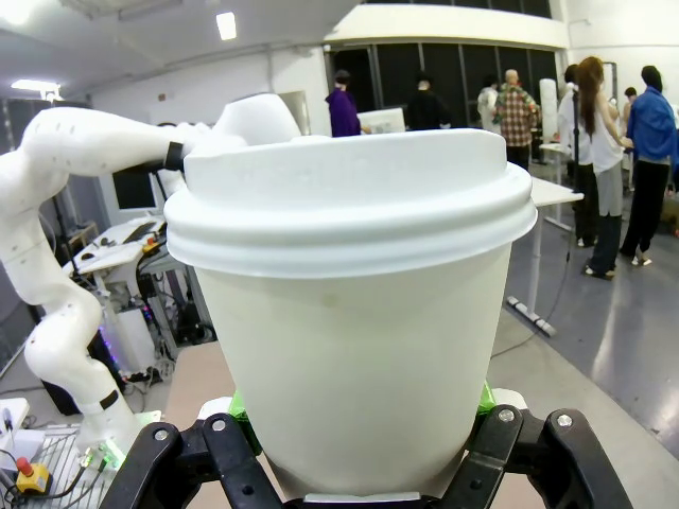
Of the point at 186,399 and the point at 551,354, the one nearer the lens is the point at 186,399.
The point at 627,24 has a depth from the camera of 3.9 m.
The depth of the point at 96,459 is 0.7 m.
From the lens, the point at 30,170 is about 0.5 m away.
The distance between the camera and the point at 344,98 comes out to 4.0 m.
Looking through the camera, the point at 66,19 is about 1.9 m away.
